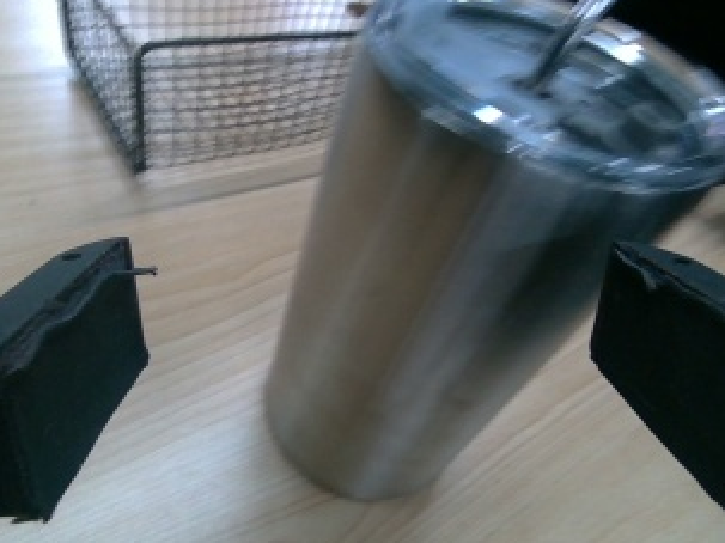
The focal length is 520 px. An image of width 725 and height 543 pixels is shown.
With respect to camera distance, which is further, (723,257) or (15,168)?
(723,257)

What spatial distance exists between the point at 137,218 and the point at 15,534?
0.513ft

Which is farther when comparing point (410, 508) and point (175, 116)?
point (175, 116)

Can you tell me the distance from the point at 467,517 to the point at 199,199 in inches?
8.31

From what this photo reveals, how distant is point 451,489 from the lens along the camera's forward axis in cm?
21.5

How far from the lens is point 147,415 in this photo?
203 millimetres

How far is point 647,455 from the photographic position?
0.824ft

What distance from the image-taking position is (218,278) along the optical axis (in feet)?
0.85

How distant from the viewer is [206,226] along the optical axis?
28.0 centimetres

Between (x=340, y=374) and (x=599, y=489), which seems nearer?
(x=340, y=374)

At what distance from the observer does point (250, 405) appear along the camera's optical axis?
0.22m

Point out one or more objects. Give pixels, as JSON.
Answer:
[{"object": "tumbler", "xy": [451, 259]}]

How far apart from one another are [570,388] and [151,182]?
0.826 ft

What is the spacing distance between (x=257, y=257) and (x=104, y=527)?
143 mm

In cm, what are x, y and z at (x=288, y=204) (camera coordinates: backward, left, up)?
(-30.8, 4.5, 4.0)

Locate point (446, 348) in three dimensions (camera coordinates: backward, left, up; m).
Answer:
(-0.136, -0.021, -0.020)

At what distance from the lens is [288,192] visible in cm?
31.4

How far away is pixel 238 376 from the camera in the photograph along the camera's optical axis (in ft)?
0.74
